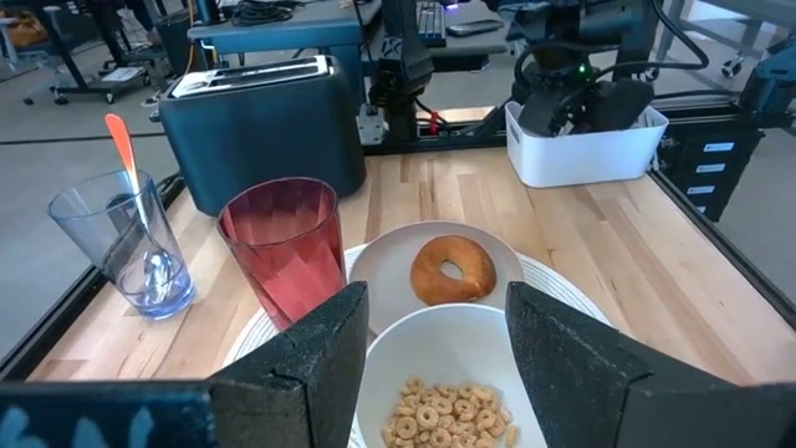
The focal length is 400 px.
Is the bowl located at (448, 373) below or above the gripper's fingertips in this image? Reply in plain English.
The bowl located at (448, 373) appears below the gripper's fingertips in the image.
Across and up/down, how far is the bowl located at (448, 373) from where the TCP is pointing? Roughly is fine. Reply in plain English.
You'd go 3 cm to the right and 17 cm down.
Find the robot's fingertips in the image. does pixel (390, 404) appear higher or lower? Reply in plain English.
In the image, pixel (390, 404) appears lower than the robot's fingertips.
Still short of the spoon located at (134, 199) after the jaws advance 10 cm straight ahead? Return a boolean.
true
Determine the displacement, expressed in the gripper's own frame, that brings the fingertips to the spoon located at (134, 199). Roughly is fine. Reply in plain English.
Using the gripper's own axes, the move from the fingertips to the spoon located at (134, 199) is 26 cm to the left, 5 cm down and 26 cm forward.
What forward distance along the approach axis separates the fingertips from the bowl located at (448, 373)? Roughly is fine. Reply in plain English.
17 cm in the pointing direction.
